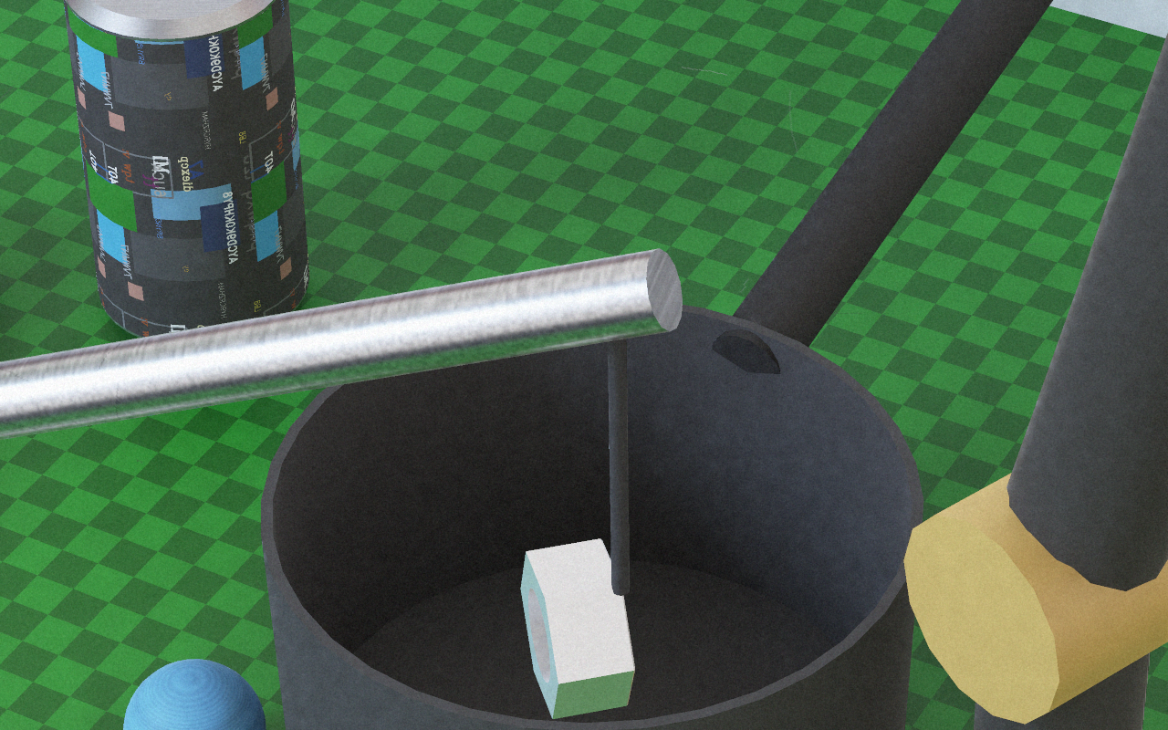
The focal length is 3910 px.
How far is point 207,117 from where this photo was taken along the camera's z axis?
45.19 inches

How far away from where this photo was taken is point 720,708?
94.1cm

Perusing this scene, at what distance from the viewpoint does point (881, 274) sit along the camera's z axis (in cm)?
123.0

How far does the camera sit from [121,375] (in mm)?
662

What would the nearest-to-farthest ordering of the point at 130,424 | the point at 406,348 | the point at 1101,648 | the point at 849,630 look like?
the point at 406,348, the point at 1101,648, the point at 849,630, the point at 130,424

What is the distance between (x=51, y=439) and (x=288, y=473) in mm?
173

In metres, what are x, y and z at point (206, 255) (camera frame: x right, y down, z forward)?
(-0.114, -0.033, 1.178)

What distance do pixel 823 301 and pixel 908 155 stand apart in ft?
0.18

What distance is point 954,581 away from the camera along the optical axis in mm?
906

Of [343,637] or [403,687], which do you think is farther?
[343,637]

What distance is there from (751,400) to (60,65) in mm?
359

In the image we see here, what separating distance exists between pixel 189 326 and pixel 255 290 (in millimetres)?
23

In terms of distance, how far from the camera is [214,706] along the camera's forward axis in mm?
1031

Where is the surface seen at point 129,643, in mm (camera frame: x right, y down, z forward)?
(-128, 79, 1103)

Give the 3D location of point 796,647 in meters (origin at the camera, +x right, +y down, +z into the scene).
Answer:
(0.059, 0.079, 1.091)

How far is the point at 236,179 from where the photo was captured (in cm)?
116.6

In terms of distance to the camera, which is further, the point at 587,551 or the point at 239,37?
the point at 239,37

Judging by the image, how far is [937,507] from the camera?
1.14 metres

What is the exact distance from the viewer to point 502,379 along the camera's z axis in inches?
42.39

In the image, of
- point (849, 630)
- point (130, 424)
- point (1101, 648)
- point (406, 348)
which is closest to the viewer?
point (406, 348)

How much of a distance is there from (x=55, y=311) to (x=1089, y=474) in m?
0.46

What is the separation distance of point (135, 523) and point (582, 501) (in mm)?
136

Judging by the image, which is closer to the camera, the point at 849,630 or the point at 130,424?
the point at 849,630
